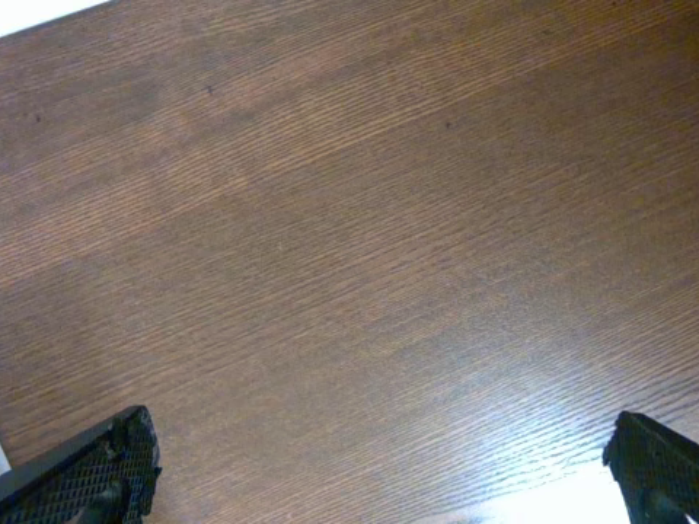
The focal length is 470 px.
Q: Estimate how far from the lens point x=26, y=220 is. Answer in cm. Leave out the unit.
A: 32.0
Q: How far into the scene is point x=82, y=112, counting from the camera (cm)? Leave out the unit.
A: 32.4
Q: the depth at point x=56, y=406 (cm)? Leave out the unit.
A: 31.5
